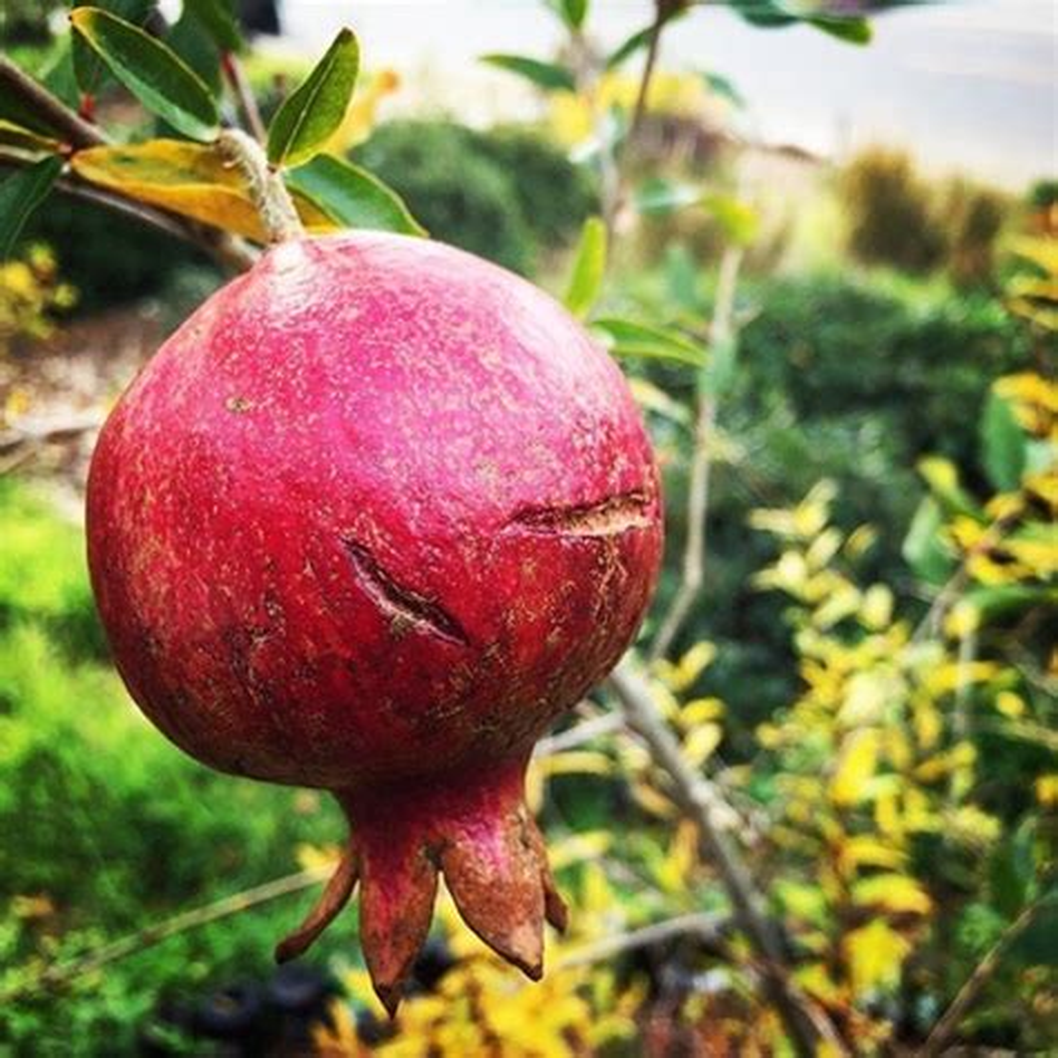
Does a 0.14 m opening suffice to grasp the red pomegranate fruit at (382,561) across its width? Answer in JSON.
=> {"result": true}
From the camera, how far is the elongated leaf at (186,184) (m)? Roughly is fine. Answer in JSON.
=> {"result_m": 0.29}
